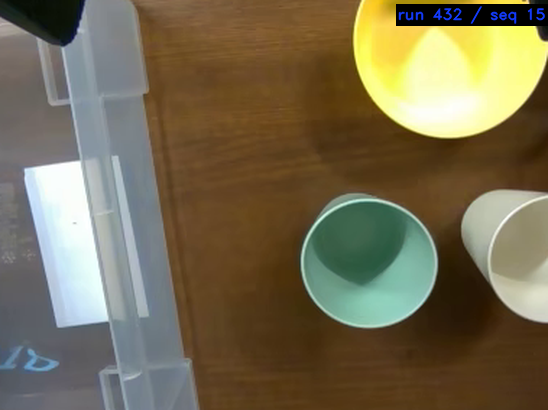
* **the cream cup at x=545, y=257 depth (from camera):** 31.7 centimeters
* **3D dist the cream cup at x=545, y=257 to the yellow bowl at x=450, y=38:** 16.7 centimeters
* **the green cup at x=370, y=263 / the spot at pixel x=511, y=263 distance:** 10.1 centimeters
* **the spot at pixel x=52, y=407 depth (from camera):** 38.9 centimeters
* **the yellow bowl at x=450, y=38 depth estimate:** 31.7 centimeters
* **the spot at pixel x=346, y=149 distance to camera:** 33.9 centimeters
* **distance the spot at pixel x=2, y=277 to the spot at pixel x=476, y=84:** 37.9 centimeters
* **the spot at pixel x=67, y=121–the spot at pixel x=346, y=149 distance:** 20.4 centimeters
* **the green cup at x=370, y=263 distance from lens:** 34.8 centimeters
